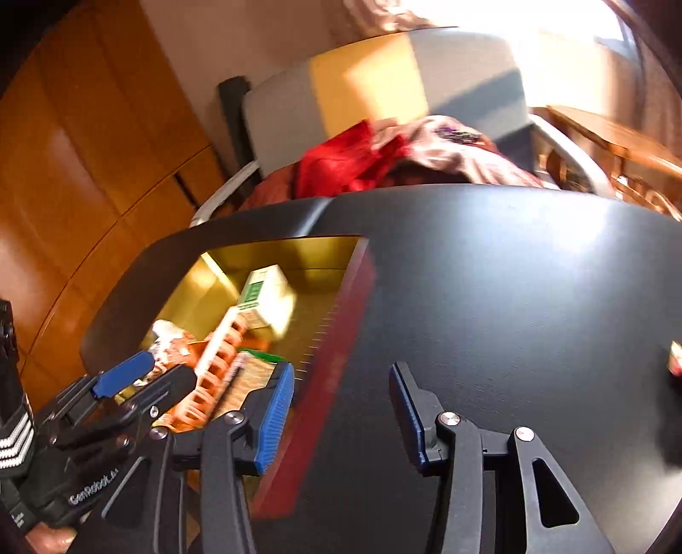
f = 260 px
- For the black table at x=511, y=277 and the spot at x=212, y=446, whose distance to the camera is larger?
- The black table at x=511, y=277
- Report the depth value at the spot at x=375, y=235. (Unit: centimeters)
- 35.0 centimeters
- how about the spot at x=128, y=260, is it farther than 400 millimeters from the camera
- Yes
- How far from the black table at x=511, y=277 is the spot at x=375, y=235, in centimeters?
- 18.7 centimeters
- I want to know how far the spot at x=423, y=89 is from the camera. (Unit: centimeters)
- 62.2 centimeters
